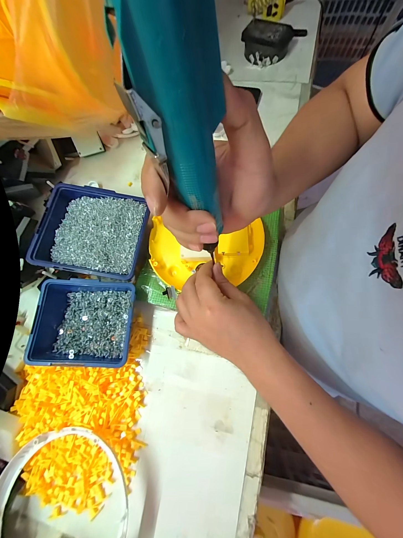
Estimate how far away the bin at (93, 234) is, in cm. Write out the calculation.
Opposite edges: (37, 228), (147, 249)
True size ~ 19.0 cm
Apparent size = sqrt((147 - 37)**2 + (249 - 228)**2) = 112 px
Focal length ~ 200 px
Distance = focal length * true size / apparent size = 200 * 19.0 / 112 = 33.9 cm
